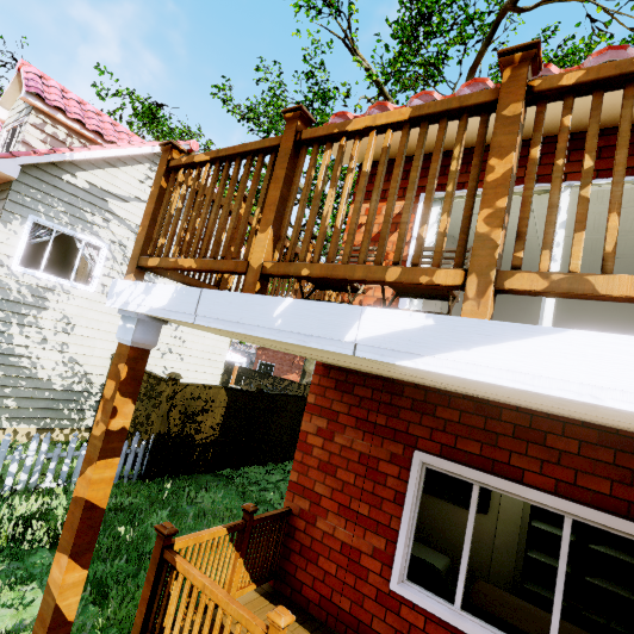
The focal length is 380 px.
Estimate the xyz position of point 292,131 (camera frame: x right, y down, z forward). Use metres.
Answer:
(-0.14, -1.02, 2.08)

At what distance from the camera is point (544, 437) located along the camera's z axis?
3.67 m

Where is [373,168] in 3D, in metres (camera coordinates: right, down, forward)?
(0.78, -2.09, 5.36)

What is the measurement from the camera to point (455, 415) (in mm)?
4097

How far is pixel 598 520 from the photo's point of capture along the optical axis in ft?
10.9

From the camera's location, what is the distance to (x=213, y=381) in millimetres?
14264

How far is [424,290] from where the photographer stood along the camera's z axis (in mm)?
2878

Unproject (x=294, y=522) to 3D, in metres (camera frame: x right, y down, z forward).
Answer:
(-0.28, 2.54, 4.77)

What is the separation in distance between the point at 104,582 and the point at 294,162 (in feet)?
19.2

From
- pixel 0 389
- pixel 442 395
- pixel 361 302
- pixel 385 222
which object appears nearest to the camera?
pixel 385 222

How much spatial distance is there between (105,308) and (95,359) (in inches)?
58.0

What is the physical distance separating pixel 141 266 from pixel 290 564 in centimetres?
404

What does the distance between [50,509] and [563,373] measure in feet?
26.3

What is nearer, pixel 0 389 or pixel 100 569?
pixel 100 569

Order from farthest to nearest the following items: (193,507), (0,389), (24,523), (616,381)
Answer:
(0,389) → (193,507) → (24,523) → (616,381)

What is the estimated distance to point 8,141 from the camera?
9.63 m

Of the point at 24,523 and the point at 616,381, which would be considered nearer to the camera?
the point at 616,381

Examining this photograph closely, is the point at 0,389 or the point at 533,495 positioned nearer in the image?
the point at 533,495

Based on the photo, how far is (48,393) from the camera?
31.5 feet

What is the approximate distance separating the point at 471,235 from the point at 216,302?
21.6 ft

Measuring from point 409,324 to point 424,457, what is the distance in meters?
3.17

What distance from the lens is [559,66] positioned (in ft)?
45.8

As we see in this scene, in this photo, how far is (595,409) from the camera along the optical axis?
1359mm
